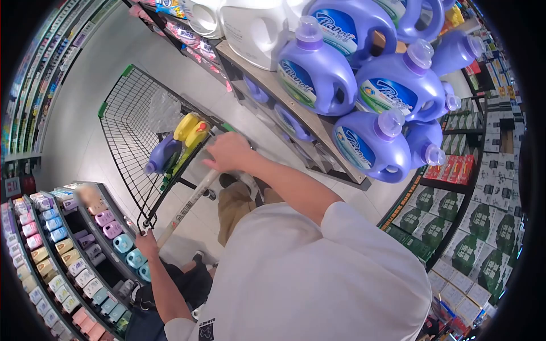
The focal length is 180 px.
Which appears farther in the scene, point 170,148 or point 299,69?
point 170,148

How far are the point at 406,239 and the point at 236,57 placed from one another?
165.4 centimetres

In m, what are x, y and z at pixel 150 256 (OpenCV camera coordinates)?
(-0.369, 0.262, 0.425)

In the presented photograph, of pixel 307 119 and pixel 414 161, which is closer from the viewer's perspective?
pixel 414 161

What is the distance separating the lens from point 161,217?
1585mm

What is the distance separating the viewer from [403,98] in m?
0.273

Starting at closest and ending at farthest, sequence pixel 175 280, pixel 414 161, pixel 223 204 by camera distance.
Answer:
pixel 414 161, pixel 223 204, pixel 175 280

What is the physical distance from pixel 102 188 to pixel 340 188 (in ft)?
8.939

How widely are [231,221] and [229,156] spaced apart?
0.306 meters

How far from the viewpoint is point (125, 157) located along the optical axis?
679 mm

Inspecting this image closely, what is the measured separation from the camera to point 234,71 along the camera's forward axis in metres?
0.790

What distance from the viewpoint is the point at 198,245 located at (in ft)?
4.828

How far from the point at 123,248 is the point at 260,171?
1814 mm

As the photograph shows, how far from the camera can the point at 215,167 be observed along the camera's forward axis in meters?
0.436

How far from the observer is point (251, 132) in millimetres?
1383

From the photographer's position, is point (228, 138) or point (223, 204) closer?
point (228, 138)

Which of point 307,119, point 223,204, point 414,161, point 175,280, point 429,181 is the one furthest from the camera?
point 429,181

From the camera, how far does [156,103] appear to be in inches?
33.34

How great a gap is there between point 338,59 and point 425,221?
1.545 meters

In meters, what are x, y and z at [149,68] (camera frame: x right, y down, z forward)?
(-1.276, -1.161, 1.318)

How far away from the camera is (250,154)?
0.417m

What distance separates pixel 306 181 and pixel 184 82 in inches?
74.44

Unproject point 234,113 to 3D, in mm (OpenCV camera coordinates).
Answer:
(-254, -498, 1348)
